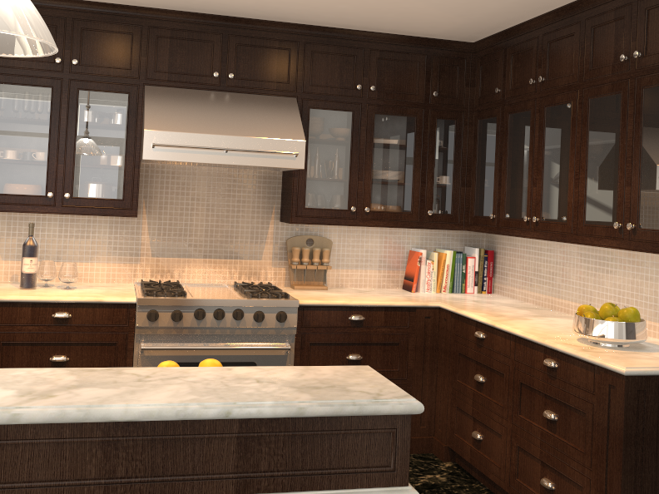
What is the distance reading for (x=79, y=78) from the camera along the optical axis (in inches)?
164

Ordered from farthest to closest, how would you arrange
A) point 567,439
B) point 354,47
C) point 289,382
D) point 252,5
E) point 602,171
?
point 354,47 → point 252,5 → point 602,171 → point 567,439 → point 289,382

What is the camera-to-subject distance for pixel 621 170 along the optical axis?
3441 mm

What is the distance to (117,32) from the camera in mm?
4199

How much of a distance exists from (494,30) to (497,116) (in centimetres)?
53

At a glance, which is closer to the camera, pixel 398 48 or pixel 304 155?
pixel 304 155

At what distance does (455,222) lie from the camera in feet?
16.1

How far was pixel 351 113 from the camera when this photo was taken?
4647 millimetres

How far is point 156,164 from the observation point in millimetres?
4612

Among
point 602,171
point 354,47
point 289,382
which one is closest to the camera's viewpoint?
point 289,382

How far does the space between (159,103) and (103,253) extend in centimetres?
104

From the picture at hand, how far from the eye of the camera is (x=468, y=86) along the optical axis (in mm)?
4850

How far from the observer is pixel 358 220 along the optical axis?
470 centimetres

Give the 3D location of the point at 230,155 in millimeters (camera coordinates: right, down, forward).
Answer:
(-567, -519, 4144)

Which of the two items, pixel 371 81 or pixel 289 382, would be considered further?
pixel 371 81

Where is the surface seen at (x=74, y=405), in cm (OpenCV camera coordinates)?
(-48, 30, 140)

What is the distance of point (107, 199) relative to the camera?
168 inches

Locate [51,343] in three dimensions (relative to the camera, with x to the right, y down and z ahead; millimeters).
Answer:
(-1493, 514, 3950)

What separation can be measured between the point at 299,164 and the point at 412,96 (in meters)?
0.99

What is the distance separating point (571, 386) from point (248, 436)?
85.9 inches

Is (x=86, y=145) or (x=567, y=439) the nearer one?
(x=567, y=439)

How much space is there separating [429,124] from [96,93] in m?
2.12

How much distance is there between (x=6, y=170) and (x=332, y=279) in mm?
2168
